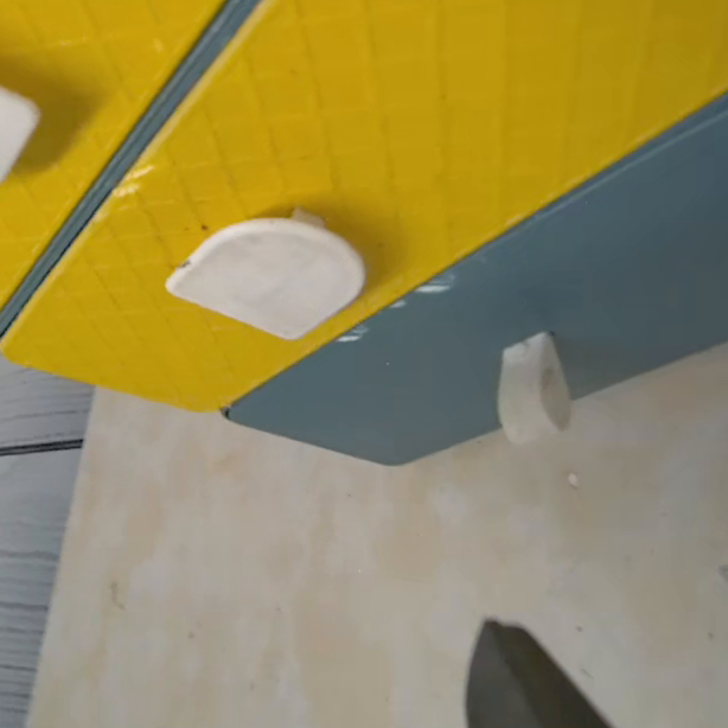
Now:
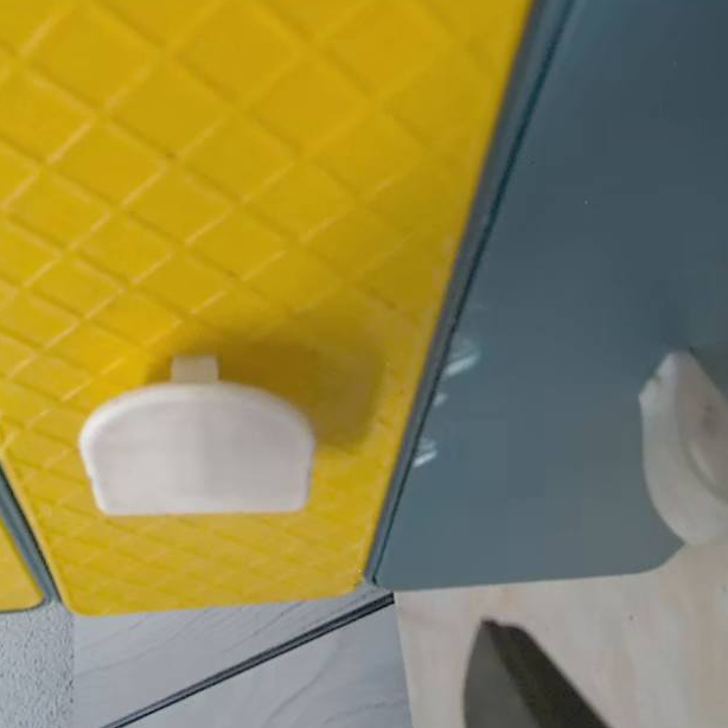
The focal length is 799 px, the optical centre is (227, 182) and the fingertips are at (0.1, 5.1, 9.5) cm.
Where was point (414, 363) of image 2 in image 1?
[421, 276]
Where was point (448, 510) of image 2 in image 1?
[326, 379]
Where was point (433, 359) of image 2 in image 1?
[427, 279]
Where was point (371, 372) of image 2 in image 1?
[394, 271]
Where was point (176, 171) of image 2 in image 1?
[435, 106]
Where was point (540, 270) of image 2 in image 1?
[518, 258]
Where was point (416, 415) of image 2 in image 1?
[378, 308]
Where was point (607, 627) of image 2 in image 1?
[323, 499]
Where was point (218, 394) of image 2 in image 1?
[340, 247]
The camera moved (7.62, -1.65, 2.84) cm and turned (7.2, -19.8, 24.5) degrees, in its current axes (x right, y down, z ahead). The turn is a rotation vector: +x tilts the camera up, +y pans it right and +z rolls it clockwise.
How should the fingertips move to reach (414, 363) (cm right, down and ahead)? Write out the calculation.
Match in image 1: (421, 276)
Lens distortion: small
Corrected for the turn = (421, 276) rotated by (-7.2, 19.8, -24.5) degrees = (804, 230)
Shift in x = 804 − 414 = 390 px
Pixels from centre = 804 − 227 = 577 px
Depth = (focal length × move right − pixels from centre × move ahead) ÷ shift = (799 × 7.62 − 577 × 2.84) ÷ 390 = (6088.38 − 1638.68) ÷ 390 = 4449.7 ÷ 390 = 11.4 cm
Right of the camera ≈ 2.7 cm
Down from the camera ≈ 2.4 cm
From the fingertips = (right, down, depth) − fingertips = (2.7, 2.4, 11.4) − (0.1, 5.1, 9.5) = (2.6, -2.7, 1.9) cm
Is that point where the fingertips would close? no
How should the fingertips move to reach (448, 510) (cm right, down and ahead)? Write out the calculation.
Match in image 1: (326, 379)
Lens distortion: small
Corrected for the turn = (326, 379) rotated by (-7.2, 19.8, -24.5) degrees = (748, 386)
Shift in x = 748 − 448 = 300 px
Pixels from centre = 748 − 227 = 521 px
Depth = (focal length × move right − pixels from centre × move ahead) ÷ shift = (799 × 7.62 − 521 × 2.84) ÷ 300 = (6088.38 − 1479.64) ÷ 300 = 4608.74 ÷ 300 = 15.4 cm
Right of the camera ≈ 4.3 cm
Down from the camera ≈ 5.9 cm
From the fingertips = (right, down, depth) − fingertips = (4.3, 5.9, 15.4) − (0.1, 5.1, 9.5) = (4.2, 0.8, 5.9) cm
Is that point where the fingertips would close? no
